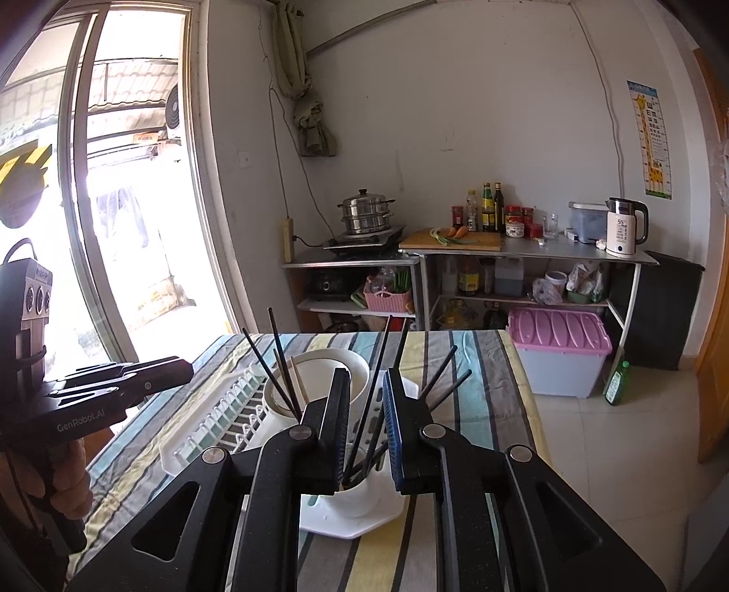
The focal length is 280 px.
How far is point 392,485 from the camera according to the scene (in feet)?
0.876

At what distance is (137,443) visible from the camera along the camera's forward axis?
35.1 centimetres

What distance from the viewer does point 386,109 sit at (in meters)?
1.382

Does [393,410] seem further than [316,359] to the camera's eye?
No

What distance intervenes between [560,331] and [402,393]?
53.62 inches

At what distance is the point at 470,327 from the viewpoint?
1.521m

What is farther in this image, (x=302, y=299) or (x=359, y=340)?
(x=302, y=299)

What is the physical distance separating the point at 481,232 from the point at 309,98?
1302 mm

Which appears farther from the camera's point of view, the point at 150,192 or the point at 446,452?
the point at 150,192

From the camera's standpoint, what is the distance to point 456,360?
0.493m

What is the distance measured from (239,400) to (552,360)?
121.4cm

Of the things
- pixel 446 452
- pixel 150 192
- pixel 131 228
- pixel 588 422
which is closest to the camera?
pixel 446 452

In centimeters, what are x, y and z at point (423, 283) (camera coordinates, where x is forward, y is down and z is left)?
(123.3, -5.8, -26.0)

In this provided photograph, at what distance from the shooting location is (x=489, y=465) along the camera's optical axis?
6.3 cm

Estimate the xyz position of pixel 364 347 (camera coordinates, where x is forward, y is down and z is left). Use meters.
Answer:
(0.579, 0.105, 0.000)

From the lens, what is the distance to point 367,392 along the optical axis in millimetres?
354

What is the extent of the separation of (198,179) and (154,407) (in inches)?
41.23

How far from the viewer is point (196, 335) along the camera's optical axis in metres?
2.376

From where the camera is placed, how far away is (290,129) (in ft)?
4.665

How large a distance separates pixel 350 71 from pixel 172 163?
2.104m

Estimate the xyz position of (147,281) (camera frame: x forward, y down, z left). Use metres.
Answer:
(2.829, -0.216, 2.767)

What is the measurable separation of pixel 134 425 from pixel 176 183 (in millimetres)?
2821

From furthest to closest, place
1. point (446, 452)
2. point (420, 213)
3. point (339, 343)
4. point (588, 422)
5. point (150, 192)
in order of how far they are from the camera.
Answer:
point (150, 192)
point (420, 213)
point (588, 422)
point (339, 343)
point (446, 452)
